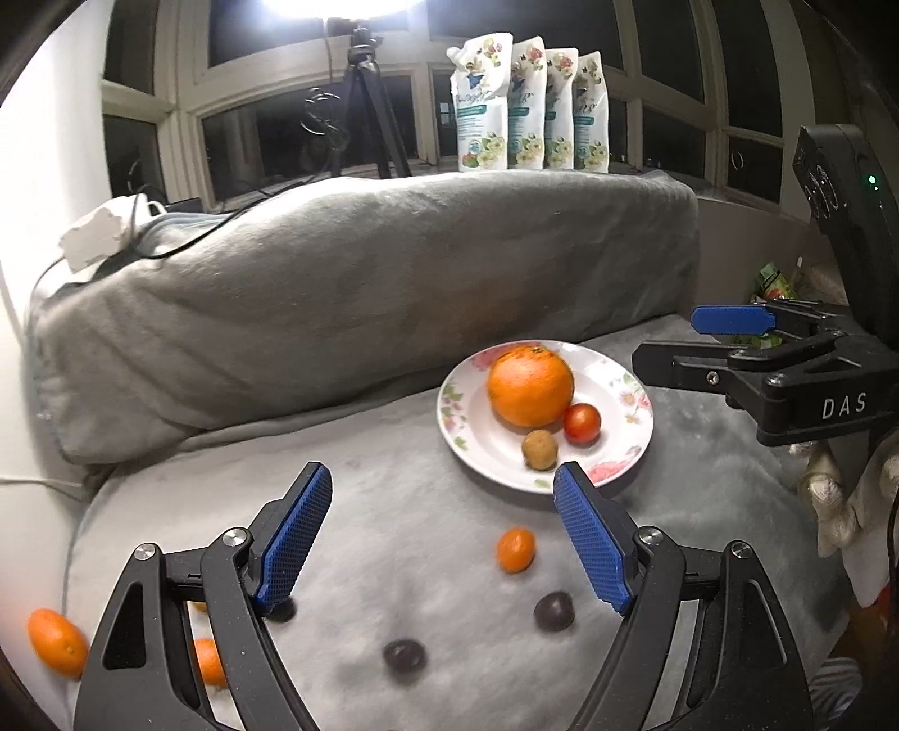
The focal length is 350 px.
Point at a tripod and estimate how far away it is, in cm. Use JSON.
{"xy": [366, 96], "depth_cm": 27.9}
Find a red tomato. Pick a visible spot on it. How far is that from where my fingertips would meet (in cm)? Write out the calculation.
Where the fingertips would meet: at (442, 464), depth ~ 13.1 cm
Red tomato: at (582, 425), depth ~ 25.1 cm
Forward = object depth - fingertip depth = 25.1 - 13.1 = 12.0 cm
Right of the fingertips ~ 10.8 cm
Down from the fingertips ~ 0.5 cm
Distance = sqrt(forward**2 + right**2 + down**2) = sqrt(12.0**2 + 10.8**2 + 0.5**2) = 16.2 cm
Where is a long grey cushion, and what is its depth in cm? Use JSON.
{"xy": [366, 293], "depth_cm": 26.2}
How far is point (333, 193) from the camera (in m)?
0.234
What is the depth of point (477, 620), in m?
0.165
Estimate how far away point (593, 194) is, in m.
0.294
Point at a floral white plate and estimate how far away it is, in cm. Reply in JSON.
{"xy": [632, 445], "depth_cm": 22.8}
